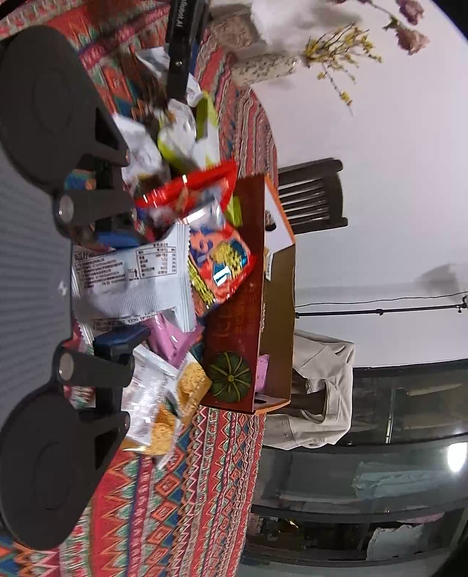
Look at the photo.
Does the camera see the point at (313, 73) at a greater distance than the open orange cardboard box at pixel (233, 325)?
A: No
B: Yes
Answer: B
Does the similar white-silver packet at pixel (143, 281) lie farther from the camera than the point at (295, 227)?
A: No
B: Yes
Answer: A
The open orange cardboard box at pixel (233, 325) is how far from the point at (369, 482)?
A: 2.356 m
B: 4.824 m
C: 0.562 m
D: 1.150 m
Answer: A
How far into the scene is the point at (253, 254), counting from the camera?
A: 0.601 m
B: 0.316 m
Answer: B
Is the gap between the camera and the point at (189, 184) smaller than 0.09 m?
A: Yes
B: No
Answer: B
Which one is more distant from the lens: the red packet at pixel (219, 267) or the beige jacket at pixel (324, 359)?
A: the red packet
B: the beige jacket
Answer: B
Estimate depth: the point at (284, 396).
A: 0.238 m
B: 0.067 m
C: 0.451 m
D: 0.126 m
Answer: C
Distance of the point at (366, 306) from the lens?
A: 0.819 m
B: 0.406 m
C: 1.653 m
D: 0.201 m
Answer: C
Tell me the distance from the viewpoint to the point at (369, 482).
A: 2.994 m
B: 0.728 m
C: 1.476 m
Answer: C
